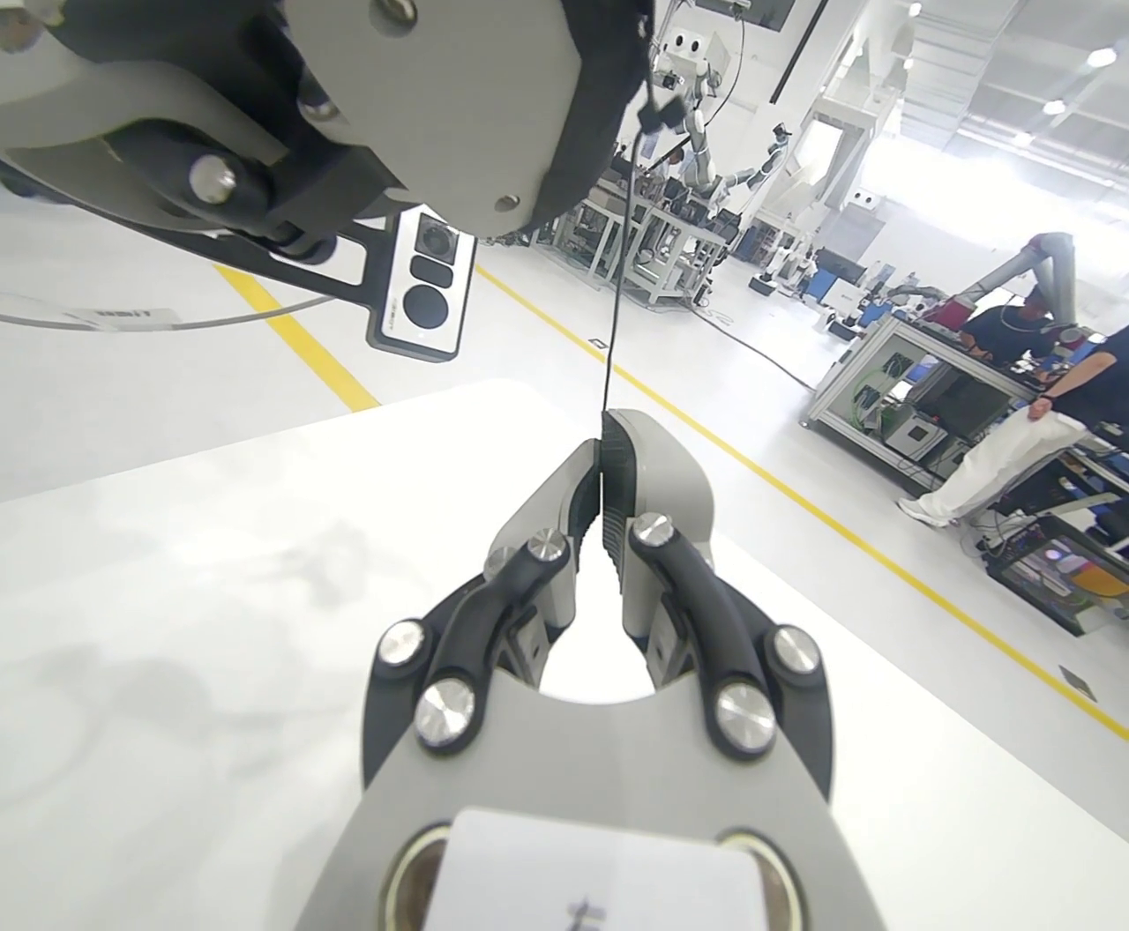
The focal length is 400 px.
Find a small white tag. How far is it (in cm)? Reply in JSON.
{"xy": [512, 871], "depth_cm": 4.4}
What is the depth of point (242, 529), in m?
0.300
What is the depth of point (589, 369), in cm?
233.8
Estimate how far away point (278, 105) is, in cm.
6.8
